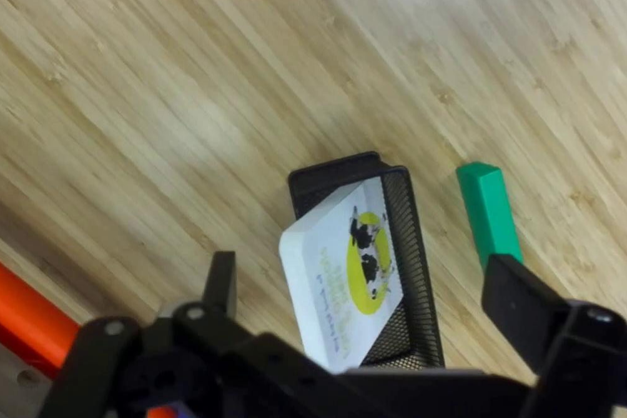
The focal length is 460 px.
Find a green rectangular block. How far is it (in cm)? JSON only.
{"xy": [479, 175], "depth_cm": 26.9}
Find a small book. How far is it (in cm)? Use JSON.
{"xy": [337, 248], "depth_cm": 23.3}
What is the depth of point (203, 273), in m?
0.297
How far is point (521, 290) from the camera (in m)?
0.137
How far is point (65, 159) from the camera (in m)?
0.273
